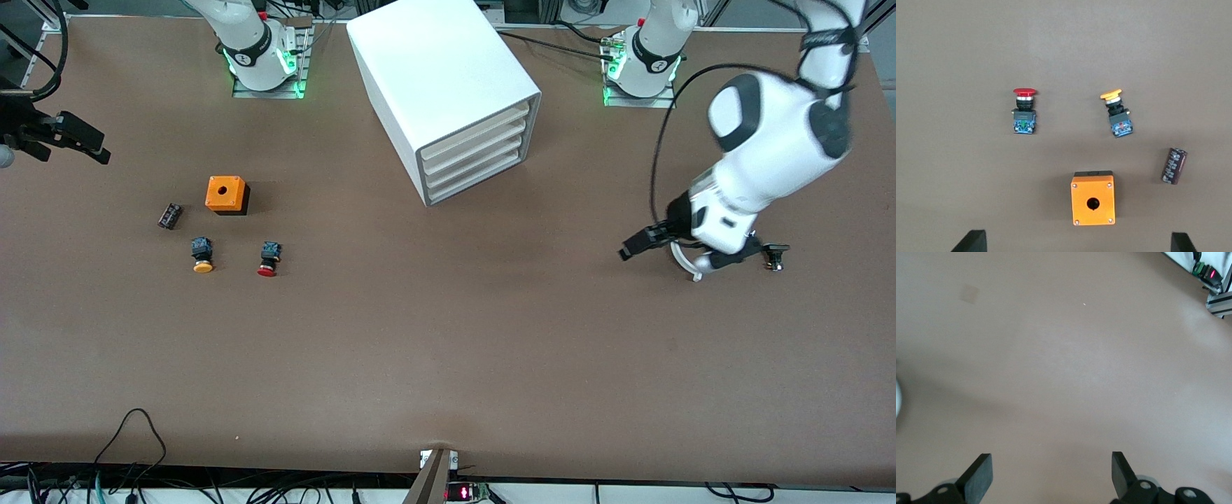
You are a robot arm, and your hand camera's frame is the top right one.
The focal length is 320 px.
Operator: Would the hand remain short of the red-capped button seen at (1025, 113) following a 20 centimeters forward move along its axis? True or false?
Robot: true
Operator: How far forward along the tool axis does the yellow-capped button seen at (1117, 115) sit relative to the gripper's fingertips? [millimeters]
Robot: About 386 millimeters.
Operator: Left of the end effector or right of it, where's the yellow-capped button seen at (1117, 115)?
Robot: Right, that's it.
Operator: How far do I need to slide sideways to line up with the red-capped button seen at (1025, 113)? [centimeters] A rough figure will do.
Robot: 12 centimeters to the left, more or less.
